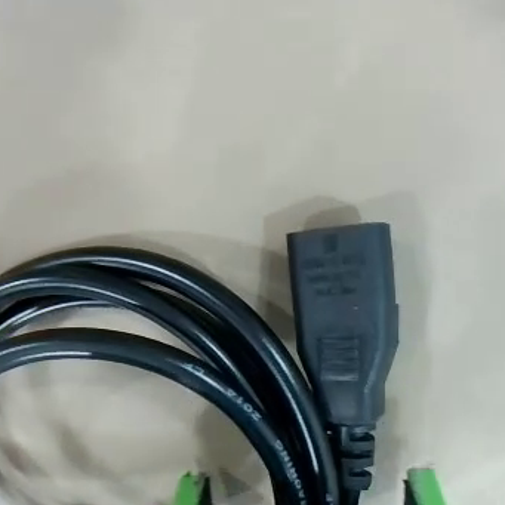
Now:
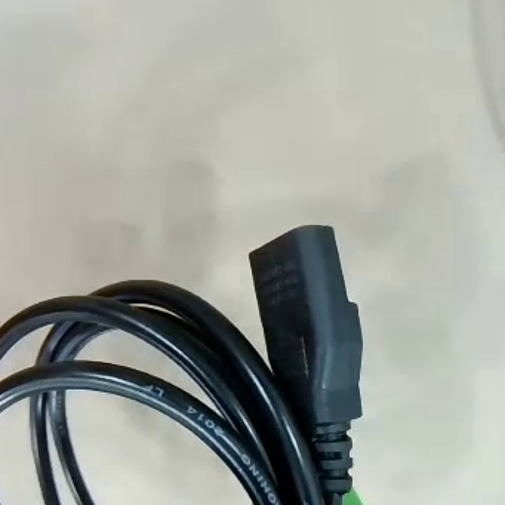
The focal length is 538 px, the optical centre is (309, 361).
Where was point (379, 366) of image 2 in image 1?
[407, 440]
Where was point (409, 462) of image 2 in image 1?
out of view
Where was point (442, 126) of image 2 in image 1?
[500, 120]
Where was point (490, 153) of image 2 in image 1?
out of view
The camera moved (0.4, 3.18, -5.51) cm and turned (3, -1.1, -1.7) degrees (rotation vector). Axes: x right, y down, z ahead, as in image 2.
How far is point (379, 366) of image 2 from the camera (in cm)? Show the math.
Same point in image 1: (407, 440)
Lens distortion: small
Without the rotation = (407, 440) rotated by (-3, 1.1, 1.7) degrees = (416, 472)
Shift in y = 472 - 366 = 106 px
Pixels from centre = 472 - 361 = 111 px
Depth = (focal length · move down - pixels from centre · move ahead) / shift = (538 · 3.18 - 111 · (-5.51)) / 106 = (1710.84 - (-611.61)) / 106 = 2322.45 / 106 = 21.9 cm
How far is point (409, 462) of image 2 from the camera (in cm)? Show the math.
Same point in image 1: out of view, so can't triangulate
Estimated depth ≈ 23.9 cm
